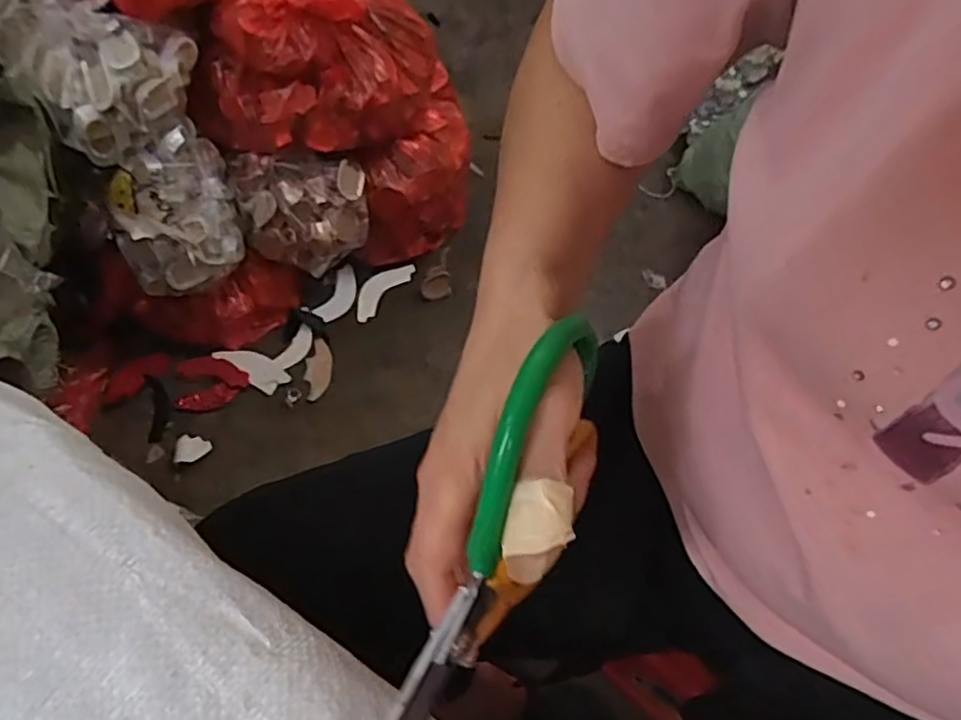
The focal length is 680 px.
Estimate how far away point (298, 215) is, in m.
0.942
